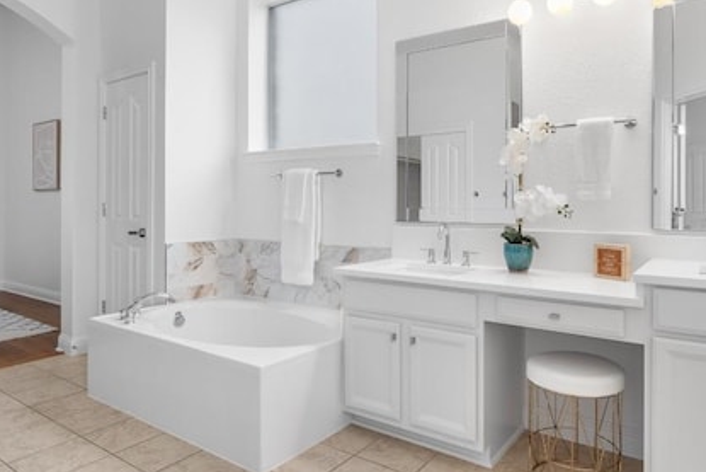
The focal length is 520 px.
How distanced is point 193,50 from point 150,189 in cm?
97

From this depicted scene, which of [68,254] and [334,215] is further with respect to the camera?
[68,254]

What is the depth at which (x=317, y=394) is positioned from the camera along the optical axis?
8.08ft

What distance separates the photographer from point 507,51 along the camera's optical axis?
2410 mm

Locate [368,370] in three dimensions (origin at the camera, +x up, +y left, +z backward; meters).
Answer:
(-0.61, -0.08, -2.45)

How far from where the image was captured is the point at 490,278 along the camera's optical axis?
7.07ft

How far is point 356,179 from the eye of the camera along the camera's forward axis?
3.11 meters

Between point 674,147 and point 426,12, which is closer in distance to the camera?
point 674,147

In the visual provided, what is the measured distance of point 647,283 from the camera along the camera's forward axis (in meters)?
1.66

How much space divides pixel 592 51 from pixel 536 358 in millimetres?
1356

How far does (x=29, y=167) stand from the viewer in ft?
19.7

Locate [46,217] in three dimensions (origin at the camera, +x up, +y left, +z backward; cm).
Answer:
(22, 321, -578)

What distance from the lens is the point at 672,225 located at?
204 cm

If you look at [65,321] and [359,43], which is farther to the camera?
[65,321]

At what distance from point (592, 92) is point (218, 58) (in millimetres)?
2565

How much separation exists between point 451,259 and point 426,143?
0.64 m

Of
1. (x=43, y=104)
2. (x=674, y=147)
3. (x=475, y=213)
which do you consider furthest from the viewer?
(x=43, y=104)

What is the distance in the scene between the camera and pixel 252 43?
369cm

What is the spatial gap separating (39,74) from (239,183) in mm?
3505

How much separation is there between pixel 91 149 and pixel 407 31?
100 inches

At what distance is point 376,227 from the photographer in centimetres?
304

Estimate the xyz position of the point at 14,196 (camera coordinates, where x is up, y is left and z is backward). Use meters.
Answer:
(0.47, 3.80, -6.21)

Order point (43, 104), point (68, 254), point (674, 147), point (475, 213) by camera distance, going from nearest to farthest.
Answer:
point (674, 147) → point (475, 213) → point (68, 254) → point (43, 104)
